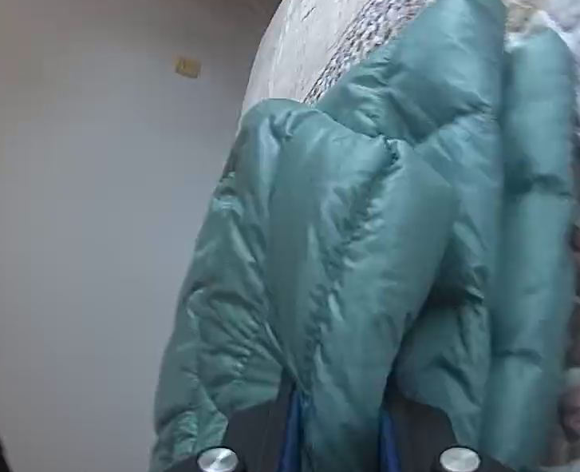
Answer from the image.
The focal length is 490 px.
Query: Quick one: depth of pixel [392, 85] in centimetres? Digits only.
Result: 16.2
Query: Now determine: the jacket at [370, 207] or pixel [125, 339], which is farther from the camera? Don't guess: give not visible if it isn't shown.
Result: pixel [125, 339]
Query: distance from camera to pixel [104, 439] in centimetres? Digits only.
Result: 125.8
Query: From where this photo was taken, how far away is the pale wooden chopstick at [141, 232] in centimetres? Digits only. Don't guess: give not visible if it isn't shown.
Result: not visible
